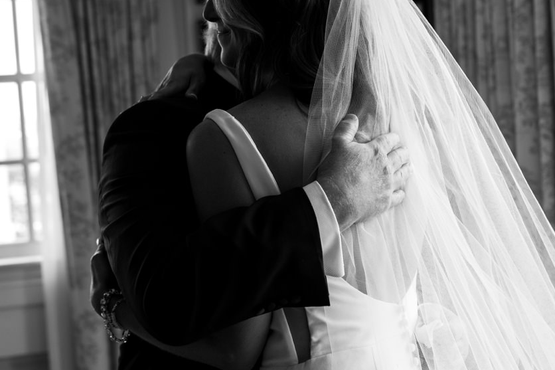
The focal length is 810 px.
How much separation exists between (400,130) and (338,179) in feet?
0.71

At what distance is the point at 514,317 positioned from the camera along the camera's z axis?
1286 mm

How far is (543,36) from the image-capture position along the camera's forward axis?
8.79 ft

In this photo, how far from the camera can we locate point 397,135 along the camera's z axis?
1.21 m

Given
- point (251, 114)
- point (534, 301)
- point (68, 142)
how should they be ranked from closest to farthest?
point (251, 114) < point (534, 301) < point (68, 142)

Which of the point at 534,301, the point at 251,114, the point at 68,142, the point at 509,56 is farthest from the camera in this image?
the point at 68,142

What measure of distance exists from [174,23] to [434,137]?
2.74 m

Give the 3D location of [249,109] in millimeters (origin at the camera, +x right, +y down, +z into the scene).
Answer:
(-38, -104, 1121)

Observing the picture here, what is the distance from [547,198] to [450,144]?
148 cm

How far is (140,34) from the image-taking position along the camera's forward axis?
11.9 feet

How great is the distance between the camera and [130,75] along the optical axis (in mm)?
3631

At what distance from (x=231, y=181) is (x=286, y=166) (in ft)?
0.28

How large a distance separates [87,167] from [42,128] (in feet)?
0.89

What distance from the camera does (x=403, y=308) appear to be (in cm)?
120

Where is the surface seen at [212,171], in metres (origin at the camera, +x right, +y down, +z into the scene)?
(-0.09, -0.02, 1.09)

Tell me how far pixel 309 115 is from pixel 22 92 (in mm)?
2954

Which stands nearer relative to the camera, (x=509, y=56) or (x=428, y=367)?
(x=428, y=367)

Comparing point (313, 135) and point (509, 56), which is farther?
point (509, 56)

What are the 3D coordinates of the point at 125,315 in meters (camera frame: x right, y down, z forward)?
(-0.24, 0.20, 1.26)

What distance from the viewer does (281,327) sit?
45.1 inches

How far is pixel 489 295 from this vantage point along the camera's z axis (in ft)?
4.16

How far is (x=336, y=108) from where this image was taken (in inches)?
44.5

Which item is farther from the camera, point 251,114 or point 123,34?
point 123,34
